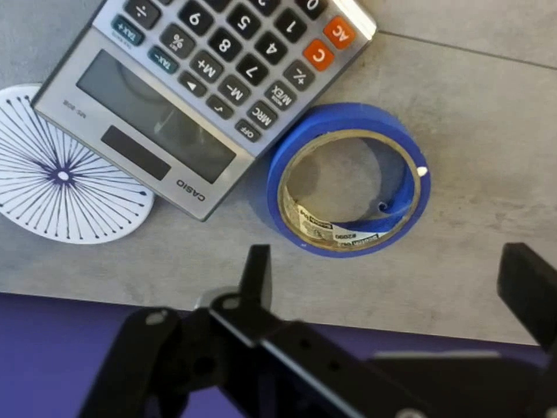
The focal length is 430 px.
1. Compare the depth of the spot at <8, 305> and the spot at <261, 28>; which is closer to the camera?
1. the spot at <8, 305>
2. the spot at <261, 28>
2.
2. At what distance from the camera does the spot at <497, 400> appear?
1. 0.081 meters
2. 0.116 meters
1.
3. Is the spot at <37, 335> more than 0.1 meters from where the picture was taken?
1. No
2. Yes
2.
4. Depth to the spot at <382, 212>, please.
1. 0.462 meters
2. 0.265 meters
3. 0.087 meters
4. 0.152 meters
2.
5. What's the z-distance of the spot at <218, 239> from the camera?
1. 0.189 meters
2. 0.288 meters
2.
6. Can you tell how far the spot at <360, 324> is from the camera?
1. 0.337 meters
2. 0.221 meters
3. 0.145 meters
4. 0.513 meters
1.
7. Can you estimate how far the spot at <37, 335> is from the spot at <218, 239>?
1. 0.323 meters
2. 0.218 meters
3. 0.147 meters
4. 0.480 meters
3.
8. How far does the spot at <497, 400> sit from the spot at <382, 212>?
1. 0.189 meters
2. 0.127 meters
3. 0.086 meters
1.
